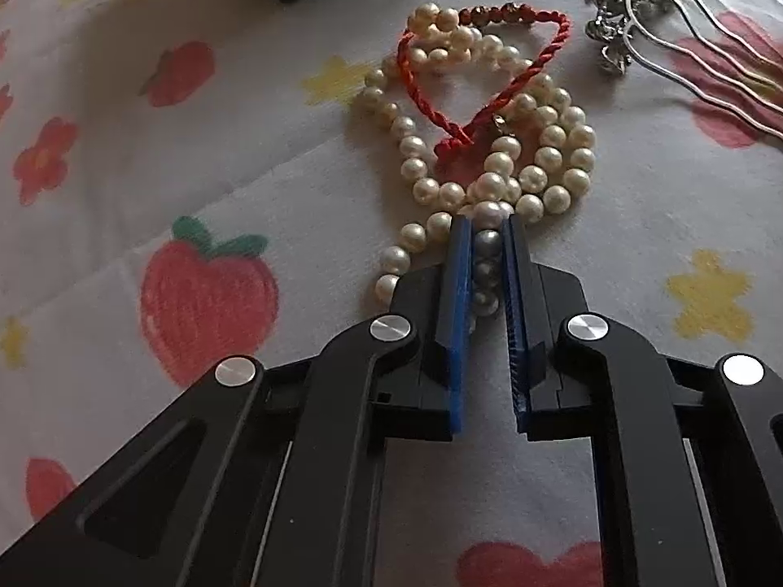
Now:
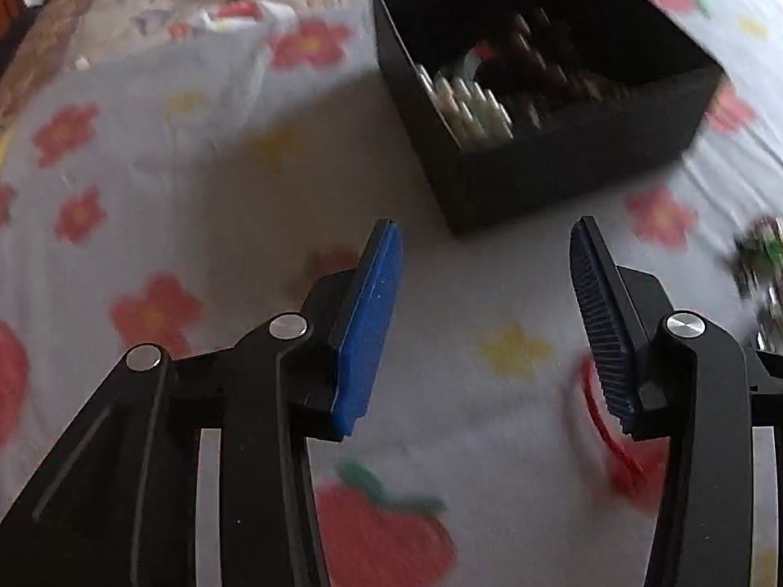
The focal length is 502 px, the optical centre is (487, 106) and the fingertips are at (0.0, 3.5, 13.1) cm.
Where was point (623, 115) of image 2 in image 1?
out of view
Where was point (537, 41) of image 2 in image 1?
out of view
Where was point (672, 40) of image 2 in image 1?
out of view
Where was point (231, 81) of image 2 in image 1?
out of view
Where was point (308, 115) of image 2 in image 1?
out of view
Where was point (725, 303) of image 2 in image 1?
[566, 7]
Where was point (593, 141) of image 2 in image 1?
out of view
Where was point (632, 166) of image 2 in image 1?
out of view
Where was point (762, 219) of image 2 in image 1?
out of view
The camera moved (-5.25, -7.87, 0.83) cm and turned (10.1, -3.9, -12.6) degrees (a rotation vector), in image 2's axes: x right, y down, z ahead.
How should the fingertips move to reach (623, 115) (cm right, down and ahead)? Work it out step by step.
In image 1: out of view, so can't triangulate
Estimated depth: about 18.9 cm
Right of the camera = (x - centre x) * depth / focal length = (623 - 487) * 18.9 / 502 = 5.1 cm
Down from the camera = (y - centre y) * depth / focal length = (115 - 106) * 18.9 / 502 = 0.3 cm
Offset = (right, down, depth) - fingertips = (5.1, 0.3, 18.9) - (0.0, 3.5, 13.1) = (5.1, -3.2, 5.8) cm
Between the fingers? no
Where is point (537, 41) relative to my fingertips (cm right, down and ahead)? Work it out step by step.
In image 1: out of view, so can't triangulate
Estimated depth: about 25.9 cm
Right of the camera = (x - centre x) * depth / focal length = (537 - 487) * 25.9 / 502 = 2.6 cm
Down from the camera = (y - centre y) * depth / focal length = (41 - 106) * 25.9 / 502 = -3.4 cm
Offset = (right, down, depth) - fingertips = (2.6, -3.4, 25.9) - (0.0, 3.5, 13.1) = (2.6, -6.9, 12.8) cm
Between the fingers? no
